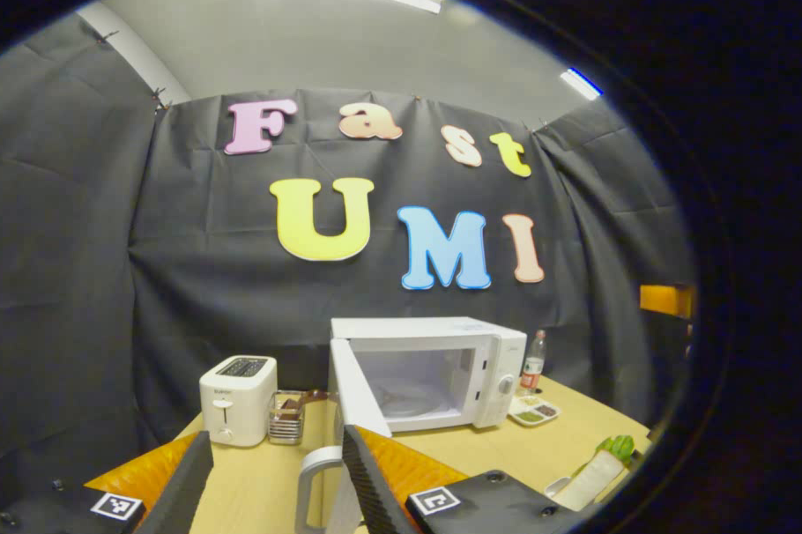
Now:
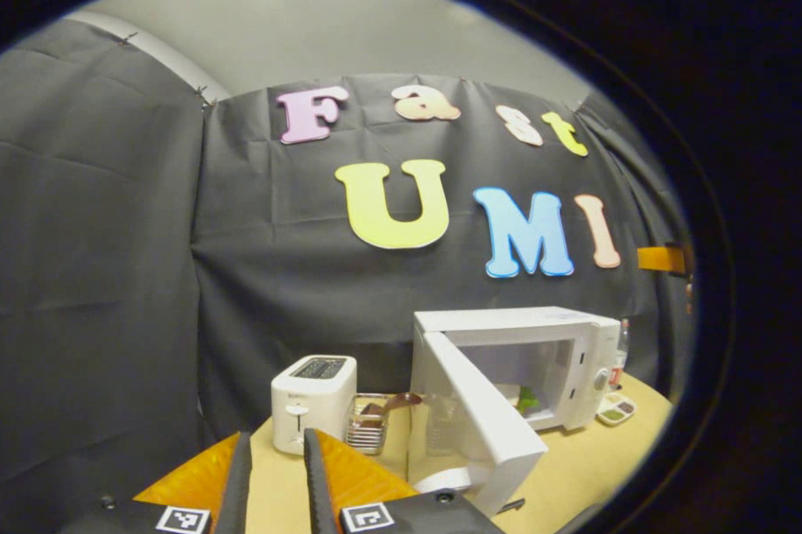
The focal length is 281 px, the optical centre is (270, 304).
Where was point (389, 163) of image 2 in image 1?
[322, 180]
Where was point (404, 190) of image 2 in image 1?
[332, 206]
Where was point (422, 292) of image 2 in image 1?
[341, 300]
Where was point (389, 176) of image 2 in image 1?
[320, 193]
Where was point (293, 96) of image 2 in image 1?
[245, 106]
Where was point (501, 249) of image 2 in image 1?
[417, 264]
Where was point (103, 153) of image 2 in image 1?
[57, 156]
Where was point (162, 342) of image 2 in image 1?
[100, 341]
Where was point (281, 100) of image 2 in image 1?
[232, 109]
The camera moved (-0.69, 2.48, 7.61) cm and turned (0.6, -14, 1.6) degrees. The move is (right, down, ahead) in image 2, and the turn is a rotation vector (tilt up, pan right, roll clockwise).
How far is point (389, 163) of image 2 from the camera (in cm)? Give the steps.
Match in image 1: (322, 180)
Lens distortion: too large to triangulate
Depth by eye ≈ 74.6 cm
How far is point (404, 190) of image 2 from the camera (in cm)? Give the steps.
Match in image 1: (332, 206)
Lens distortion: too large to triangulate
Depth by eye ≈ 73.0 cm
